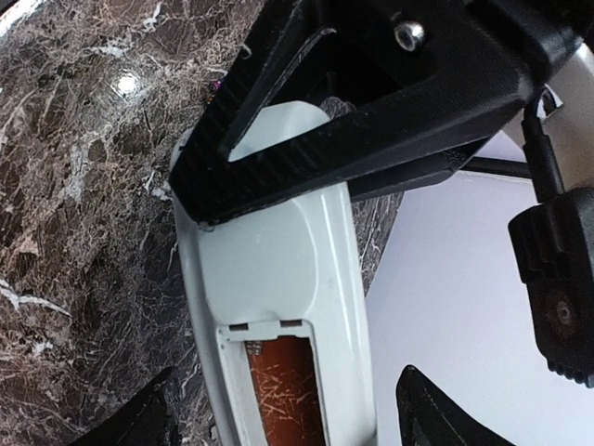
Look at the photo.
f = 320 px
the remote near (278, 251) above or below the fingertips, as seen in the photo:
above
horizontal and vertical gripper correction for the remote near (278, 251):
left: 0.3 centimeters, up: 5.0 centimeters
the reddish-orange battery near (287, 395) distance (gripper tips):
1.6 centimeters
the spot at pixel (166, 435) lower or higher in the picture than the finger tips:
lower
